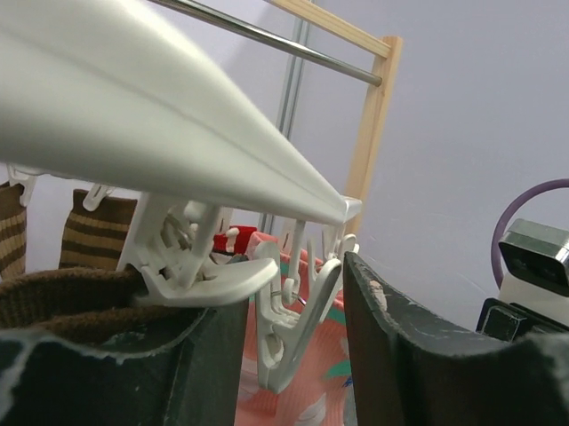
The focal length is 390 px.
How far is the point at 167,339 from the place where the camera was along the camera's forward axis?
0.07 m

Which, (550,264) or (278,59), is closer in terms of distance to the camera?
(550,264)

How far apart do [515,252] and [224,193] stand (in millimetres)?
228

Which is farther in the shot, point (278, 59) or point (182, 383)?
point (278, 59)

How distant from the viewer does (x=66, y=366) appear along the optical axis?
0.124 feet

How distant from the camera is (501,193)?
701 mm

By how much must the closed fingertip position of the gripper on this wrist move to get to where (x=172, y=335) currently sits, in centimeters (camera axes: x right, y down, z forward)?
(-2.6, 0.5, -7.4)

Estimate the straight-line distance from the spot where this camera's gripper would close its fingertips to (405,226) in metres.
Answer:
0.70

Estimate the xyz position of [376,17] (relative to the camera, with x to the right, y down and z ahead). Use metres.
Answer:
(0.188, -0.400, 0.774)

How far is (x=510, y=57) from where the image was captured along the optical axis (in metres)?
0.67

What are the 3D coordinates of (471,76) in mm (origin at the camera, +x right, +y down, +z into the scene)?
(351, -256, 702)

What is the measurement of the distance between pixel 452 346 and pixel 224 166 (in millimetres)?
50

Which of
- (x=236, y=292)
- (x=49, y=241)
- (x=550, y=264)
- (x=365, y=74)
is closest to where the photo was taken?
(x=236, y=292)

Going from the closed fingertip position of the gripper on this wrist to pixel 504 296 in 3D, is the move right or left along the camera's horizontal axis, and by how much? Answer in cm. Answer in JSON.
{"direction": "right", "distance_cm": 14.8}

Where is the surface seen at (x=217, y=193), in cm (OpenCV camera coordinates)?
(-1.2, -0.4, 7.2)

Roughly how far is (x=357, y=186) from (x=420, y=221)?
1.326 feet

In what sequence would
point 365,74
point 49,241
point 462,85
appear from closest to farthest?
point 365,74, point 49,241, point 462,85

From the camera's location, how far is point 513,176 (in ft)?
2.26

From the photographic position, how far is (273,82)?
2.719ft

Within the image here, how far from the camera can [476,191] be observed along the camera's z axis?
2.374ft

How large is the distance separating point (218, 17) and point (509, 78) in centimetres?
61.9

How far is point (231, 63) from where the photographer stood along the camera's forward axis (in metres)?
0.71

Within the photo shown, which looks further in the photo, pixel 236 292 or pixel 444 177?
pixel 444 177

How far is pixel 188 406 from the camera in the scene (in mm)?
65

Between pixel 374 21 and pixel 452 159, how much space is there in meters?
0.32

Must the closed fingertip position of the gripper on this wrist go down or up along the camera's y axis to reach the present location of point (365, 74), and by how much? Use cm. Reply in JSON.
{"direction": "up", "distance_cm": 16.0}
